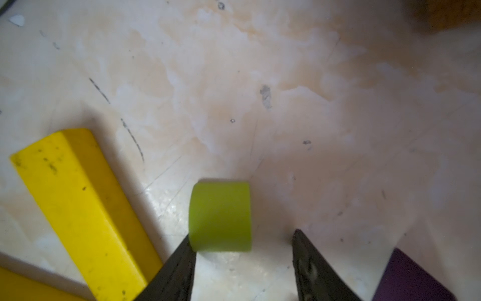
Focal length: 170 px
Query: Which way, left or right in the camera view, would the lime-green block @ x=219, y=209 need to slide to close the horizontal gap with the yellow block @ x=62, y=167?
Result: left
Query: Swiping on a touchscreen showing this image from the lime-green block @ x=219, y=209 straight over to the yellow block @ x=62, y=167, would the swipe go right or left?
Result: left
